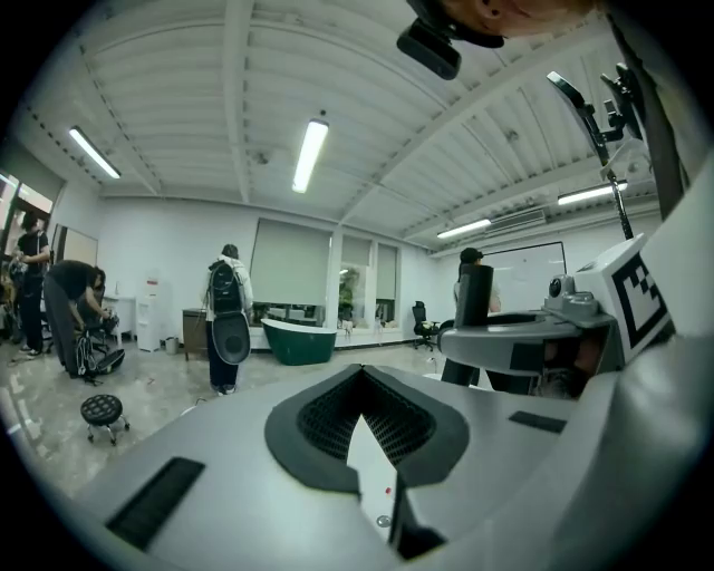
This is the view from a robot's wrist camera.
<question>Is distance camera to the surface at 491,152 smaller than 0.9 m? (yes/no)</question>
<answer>No.</answer>
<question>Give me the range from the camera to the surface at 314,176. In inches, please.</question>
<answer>92.0</answer>
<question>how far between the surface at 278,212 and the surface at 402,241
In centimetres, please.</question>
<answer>316.7</answer>
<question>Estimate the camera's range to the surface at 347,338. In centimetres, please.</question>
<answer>353.6</answer>
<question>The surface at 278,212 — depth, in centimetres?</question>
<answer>310.4</answer>
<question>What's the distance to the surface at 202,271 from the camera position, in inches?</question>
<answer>92.9</answer>
